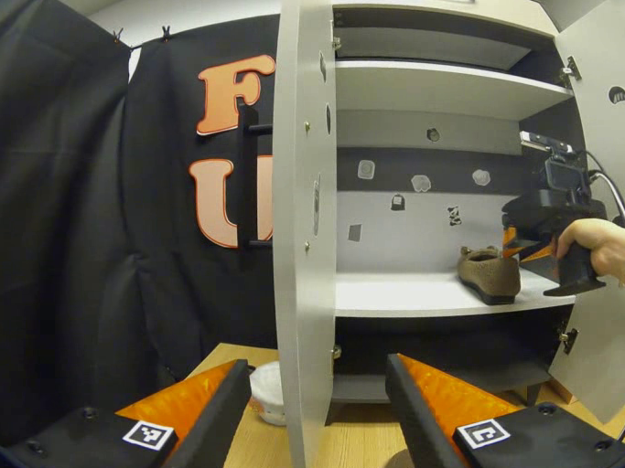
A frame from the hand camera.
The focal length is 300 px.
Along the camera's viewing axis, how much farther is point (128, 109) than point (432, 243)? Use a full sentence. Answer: From the camera, point (128, 109) is more distant than point (432, 243) by 16 cm.
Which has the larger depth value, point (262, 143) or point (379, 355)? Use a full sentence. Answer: Between point (262, 143) and point (379, 355), the greater distance from the camera belongs to point (262, 143).
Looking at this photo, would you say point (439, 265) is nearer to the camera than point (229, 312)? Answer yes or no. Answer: Yes.
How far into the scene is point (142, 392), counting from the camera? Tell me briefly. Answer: The range from the camera to point (142, 392) is 80 cm.
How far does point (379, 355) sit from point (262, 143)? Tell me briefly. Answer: The distance separating point (262, 143) and point (379, 355) is roughly 72 cm.
